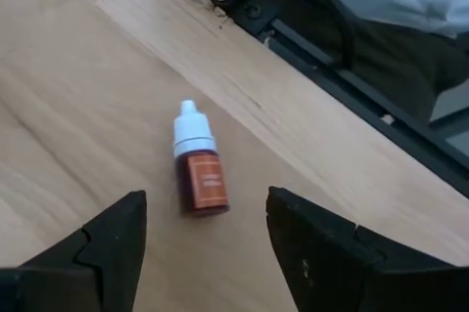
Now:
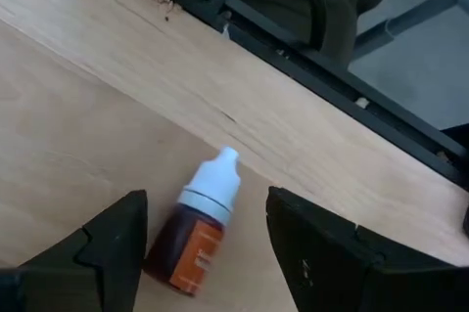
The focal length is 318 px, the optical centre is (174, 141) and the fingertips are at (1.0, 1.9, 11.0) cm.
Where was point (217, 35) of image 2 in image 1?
[259, 44]
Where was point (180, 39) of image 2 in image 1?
[228, 42]
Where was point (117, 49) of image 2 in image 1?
[178, 41]
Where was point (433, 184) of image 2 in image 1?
[457, 204]
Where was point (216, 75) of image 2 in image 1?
[252, 72]
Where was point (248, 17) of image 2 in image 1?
[290, 37]
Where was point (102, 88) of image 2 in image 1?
[161, 65]
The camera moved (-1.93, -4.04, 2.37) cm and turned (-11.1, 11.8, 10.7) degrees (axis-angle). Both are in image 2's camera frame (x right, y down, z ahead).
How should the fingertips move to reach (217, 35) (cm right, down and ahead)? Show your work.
Match in image 1: (259, 44)
Lens distortion: small
Without the rotation = (259, 44) rotated by (11.1, -11.8, -10.7) degrees = (170, -34)
Parallax in y = -34 − 35 = -69 px
Pixels from centre = -34 − 141 = -175 px
Depth = (focal length × move down − pixels from centre × move ahead) ÷ parallax = (318 × (-4.04) − (-175) × 2.37) ÷ (-69) = (-1284.72 − (-414.75)) ÷ (-69) = -869.97 ÷ (-69) = 12.6 cm
Right of the camera = (x − centre x) × depth ÷ focal length = (217 − 174) × 12.6 ÷ 318 = 1.7 cm
Down from the camera = (y − centre y) × depth ÷ focal length = (35 − 141) × 12.6 ÷ 318 = -4.2 cm
From the fingertips = (right, down, depth) − fingertips = (1.7, -4.2, 12.6) − (1.0, 1.9, 11.0) = (0.7, -6.1, 1.6) cm
Between the fingers? no
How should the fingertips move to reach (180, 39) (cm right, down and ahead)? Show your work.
Match in image 1: (228, 42)
Lens distortion: small
Without the rotation = (228, 42) rotated by (11.1, -11.8, -10.7) degrees = (137, -33)
Parallax in y = -33 − 39 = -72 px
Pixels from centre = -33 − 141 = -174 px
Depth = (focal length × move down − pixels from centre × move ahead) ÷ parallax = (318 × (-4.04) − (-174) × 2.37) ÷ (-72) = (-1284.72 − (-412.38)) ÷ (-72) = -872.34 ÷ (-72) = 12.1 cm
Right of the camera = (x − centre x) × depth ÷ focal length = (180 − 174) × 12.1 ÷ 318 = 0.2 cm
Down from the camera = (y − centre y) × depth ÷ focal length = (39 − 141) × 12.1 ÷ 318 = -3.9 cm
From the fingertips = (right, down, depth) − fingertips = (0.2, -3.9, 12.1) − (1.0, 1.9, 11.0) = (-0.8, -5.8, 1.1) cm
Between the fingers? no
